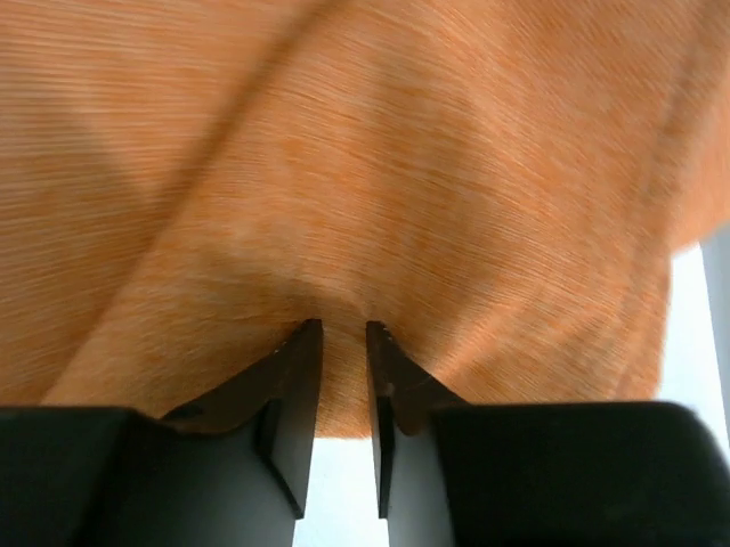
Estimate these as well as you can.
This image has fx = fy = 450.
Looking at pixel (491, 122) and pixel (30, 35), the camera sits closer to pixel (30, 35).
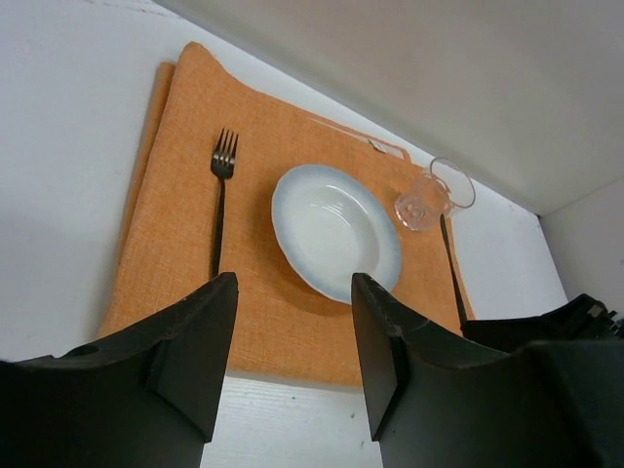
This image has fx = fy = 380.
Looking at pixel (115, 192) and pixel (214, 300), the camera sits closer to pixel (214, 300).
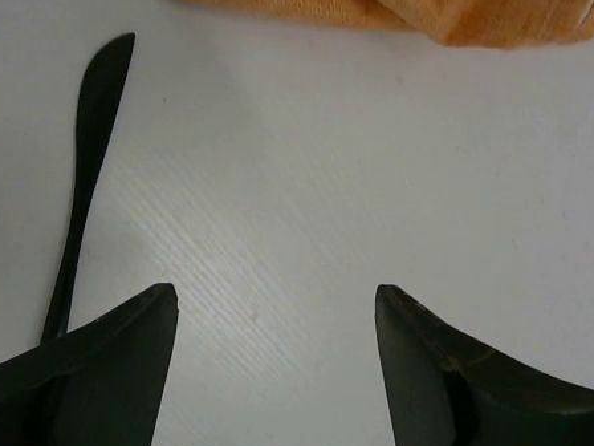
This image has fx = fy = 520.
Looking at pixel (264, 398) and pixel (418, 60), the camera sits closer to pixel (264, 398).
